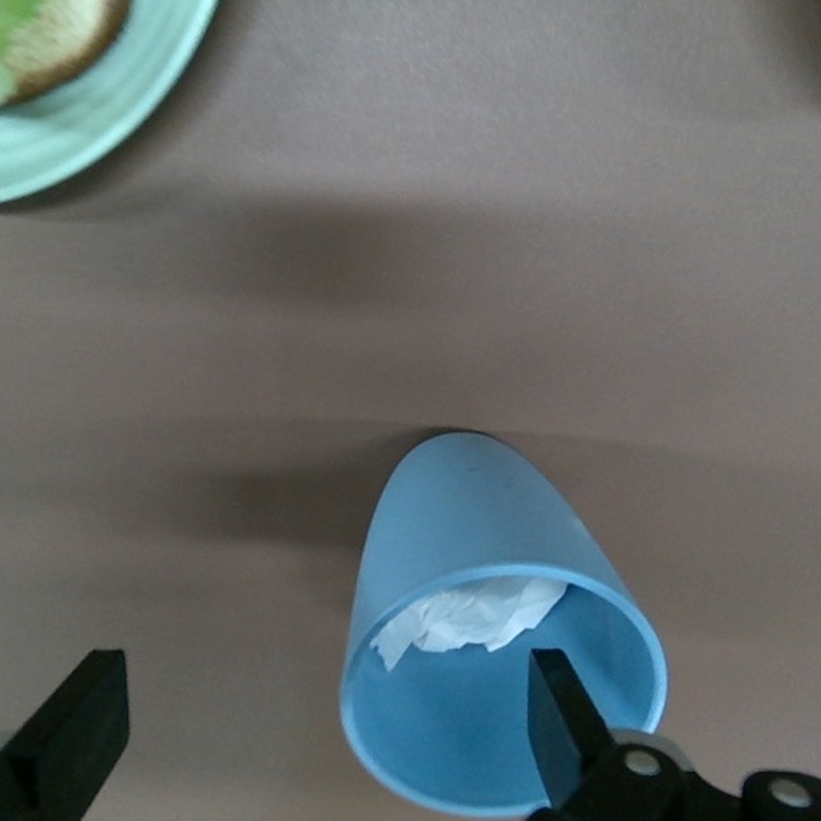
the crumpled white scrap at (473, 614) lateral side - Right.
